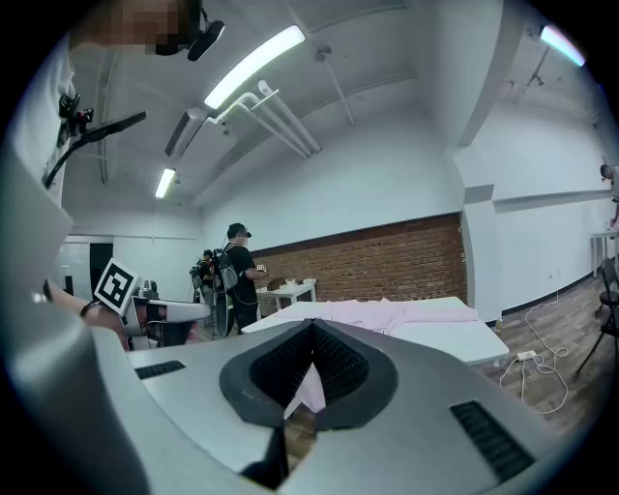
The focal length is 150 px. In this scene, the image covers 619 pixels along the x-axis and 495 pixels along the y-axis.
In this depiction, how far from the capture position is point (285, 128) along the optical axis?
1.561 metres

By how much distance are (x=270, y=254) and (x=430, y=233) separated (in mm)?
2518

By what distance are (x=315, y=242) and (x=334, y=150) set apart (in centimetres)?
142.2

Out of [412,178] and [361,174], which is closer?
[412,178]

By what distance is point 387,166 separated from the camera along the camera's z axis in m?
1.596

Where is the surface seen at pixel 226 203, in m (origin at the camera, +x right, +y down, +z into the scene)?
(-2.077, -1.116, 3.154)

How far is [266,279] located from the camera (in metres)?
2.694

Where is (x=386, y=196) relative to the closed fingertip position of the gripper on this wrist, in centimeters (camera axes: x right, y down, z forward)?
(91.0, -70.1, 151.6)

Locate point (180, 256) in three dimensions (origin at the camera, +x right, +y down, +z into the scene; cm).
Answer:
(-355.8, 19.2, 313.8)

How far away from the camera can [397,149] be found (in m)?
1.514

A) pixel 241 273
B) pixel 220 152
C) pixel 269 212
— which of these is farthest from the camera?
pixel 269 212

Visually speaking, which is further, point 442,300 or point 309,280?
point 309,280

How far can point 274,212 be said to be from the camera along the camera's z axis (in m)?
2.433

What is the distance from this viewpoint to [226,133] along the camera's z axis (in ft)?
4.585

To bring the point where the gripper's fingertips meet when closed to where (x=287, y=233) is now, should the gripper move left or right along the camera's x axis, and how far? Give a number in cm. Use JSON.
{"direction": "left", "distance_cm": 39.1}

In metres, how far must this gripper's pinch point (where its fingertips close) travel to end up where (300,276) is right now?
2.271

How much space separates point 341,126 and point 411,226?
1826 millimetres

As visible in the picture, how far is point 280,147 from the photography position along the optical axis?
7.225 ft

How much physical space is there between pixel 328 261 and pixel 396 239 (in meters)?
0.972

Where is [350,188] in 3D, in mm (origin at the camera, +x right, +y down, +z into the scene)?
(505, -820, 1827)

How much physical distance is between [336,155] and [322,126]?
57.3 cm

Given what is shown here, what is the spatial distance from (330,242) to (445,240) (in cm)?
151.6

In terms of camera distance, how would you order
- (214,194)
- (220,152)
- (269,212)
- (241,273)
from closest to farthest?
(241,273) → (220,152) → (269,212) → (214,194)

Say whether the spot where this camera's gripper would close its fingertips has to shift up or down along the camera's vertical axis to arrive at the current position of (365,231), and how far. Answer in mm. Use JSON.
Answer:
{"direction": "up", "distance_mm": 293}

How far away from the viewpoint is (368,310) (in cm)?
80.6

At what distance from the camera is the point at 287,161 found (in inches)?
90.70

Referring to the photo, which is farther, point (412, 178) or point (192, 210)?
point (192, 210)
